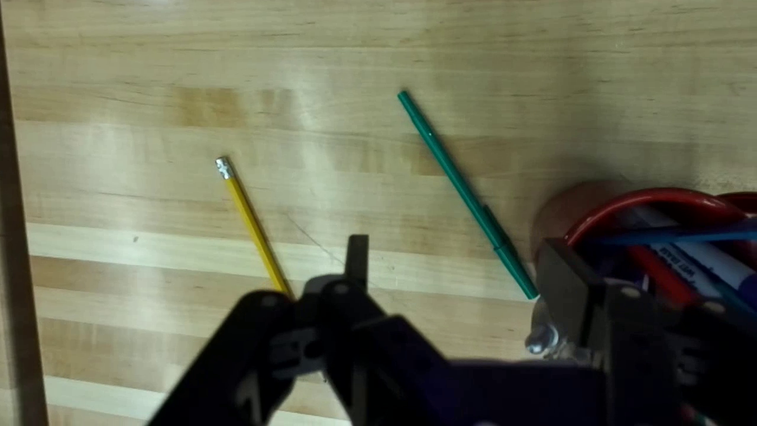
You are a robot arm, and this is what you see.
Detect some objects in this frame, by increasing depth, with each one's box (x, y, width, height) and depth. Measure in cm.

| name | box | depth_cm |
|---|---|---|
| blue pen | [587, 218, 170, 28] | 19.9 |
| red cup | [531, 181, 226, 123] | 25.8 |
| green pen | [398, 91, 140, 208] | 27.4 |
| yellow pencil | [215, 157, 80, 142] | 29.8 |

